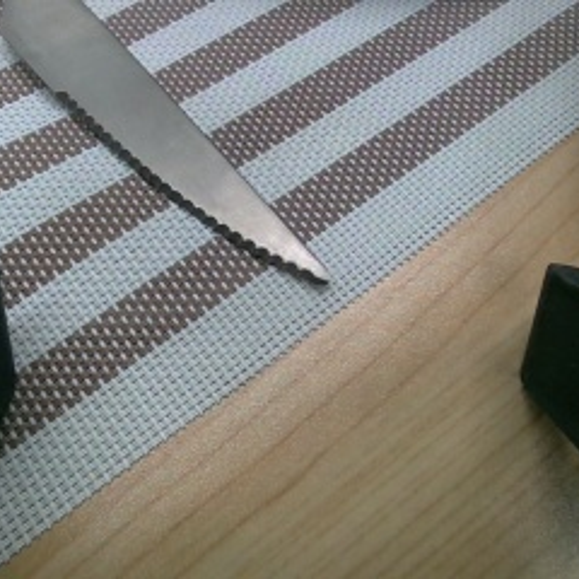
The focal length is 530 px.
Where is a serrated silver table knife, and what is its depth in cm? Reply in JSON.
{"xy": [158, 133], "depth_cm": 11.6}
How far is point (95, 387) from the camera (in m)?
0.094
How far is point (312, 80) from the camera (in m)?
0.123
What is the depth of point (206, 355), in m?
0.097
